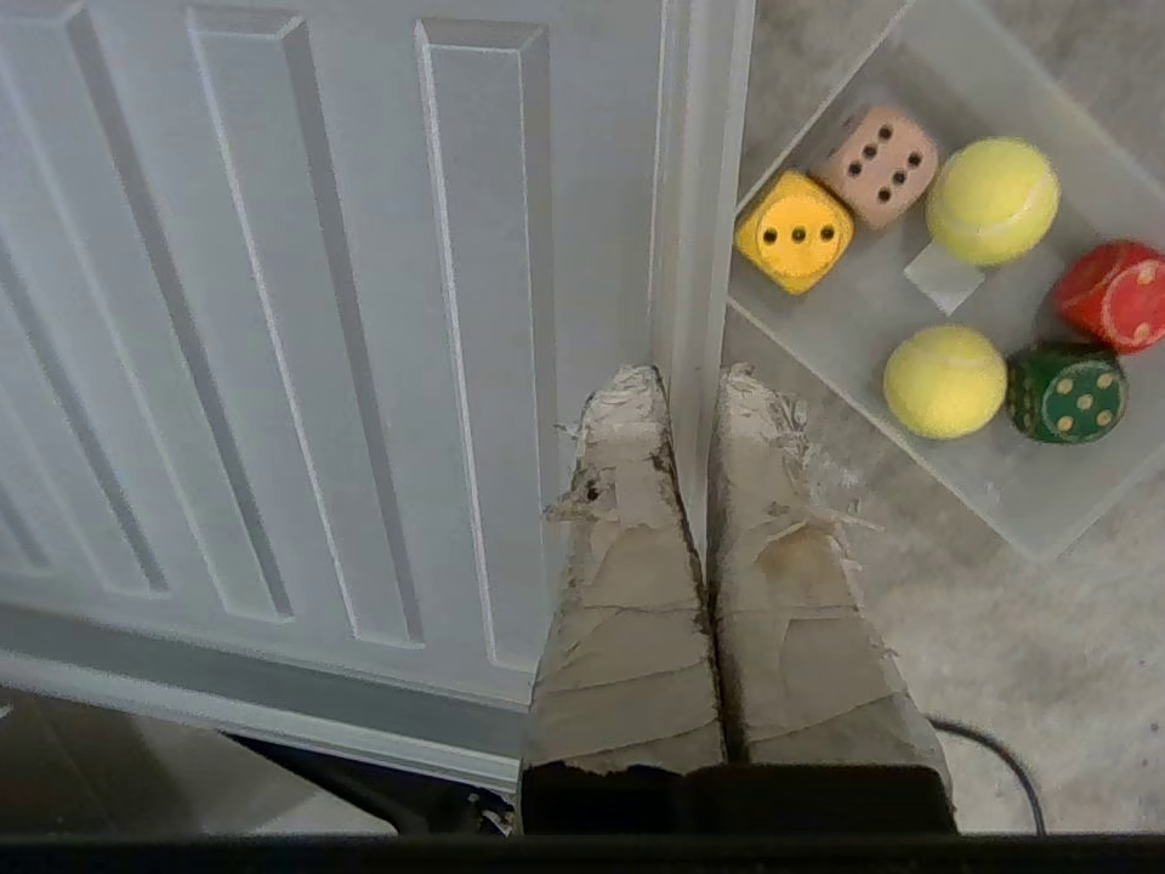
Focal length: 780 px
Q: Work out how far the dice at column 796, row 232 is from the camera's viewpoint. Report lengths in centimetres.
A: 40.9 centimetres.
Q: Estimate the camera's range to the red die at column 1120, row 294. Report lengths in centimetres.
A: 40.7 centimetres.
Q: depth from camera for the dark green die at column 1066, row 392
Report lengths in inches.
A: 16.6 inches.
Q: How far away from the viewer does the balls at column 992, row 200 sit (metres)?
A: 0.388 metres.
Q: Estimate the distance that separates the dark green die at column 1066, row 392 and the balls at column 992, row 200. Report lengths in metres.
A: 0.114 metres.
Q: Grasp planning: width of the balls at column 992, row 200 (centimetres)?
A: 6.1 centimetres.
